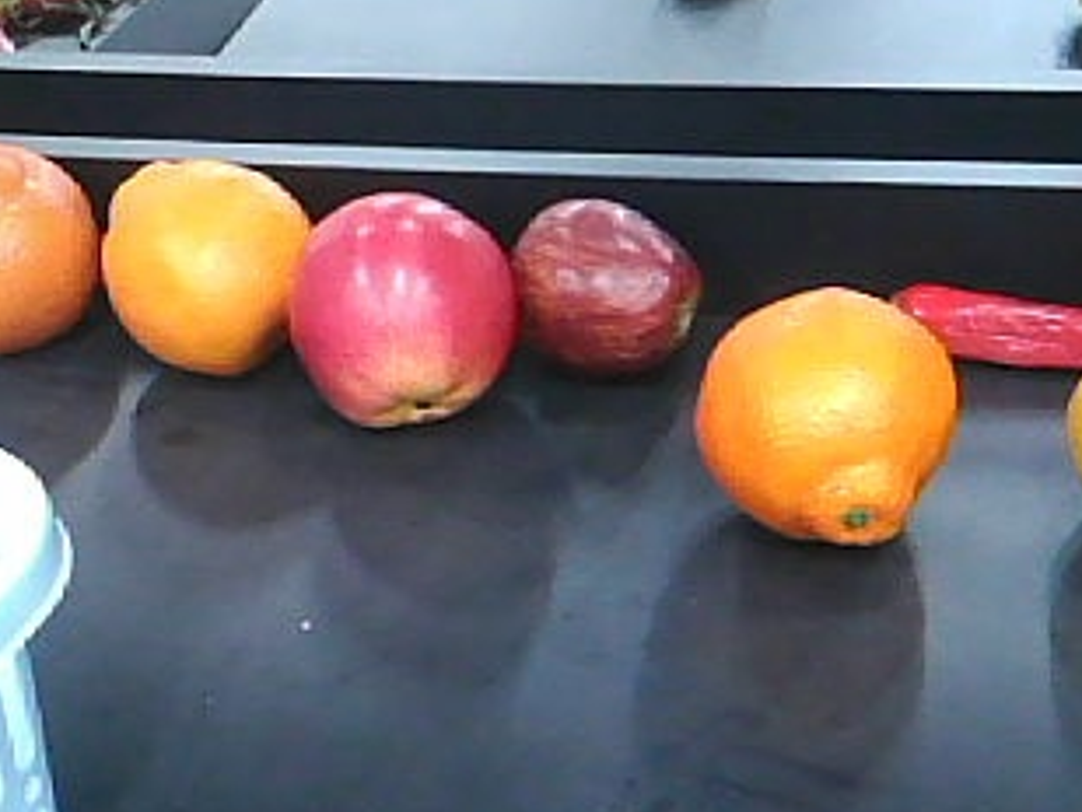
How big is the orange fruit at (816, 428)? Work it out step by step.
True span ≈ 9.1 cm
Endpoints: (767, 526), (882, 297)
Span in the image = √((882 - 767)² + (526 - 297)²) = 256 px
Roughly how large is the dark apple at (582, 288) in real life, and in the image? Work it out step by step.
True span ≈ 7.4 cm
Endpoints: (519, 288), (698, 288)
Span in the image = 698 - 519 = 179 px
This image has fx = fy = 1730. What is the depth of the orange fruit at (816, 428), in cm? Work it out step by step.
Depth = focal length × true span / span in the image = 1730 × 9.1 / 256 = 61.5 cm
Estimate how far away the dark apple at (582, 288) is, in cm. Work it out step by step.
Depth = focal length × true span / span in the image = 1730 × 7.4 / 179 = 71.5 cm
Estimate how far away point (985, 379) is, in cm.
73.6
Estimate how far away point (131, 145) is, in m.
0.815
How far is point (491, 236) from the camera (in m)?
0.714
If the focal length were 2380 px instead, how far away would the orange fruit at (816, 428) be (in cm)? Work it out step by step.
Depth = focal length × true span / span in the image = 2380 × 9.1 / 256 = 84.6 cm
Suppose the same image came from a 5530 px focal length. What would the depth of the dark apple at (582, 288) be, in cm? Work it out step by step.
Depth = focal length × true span / span in the image = 5530 × 7.4 / 179 = 228.6 cm
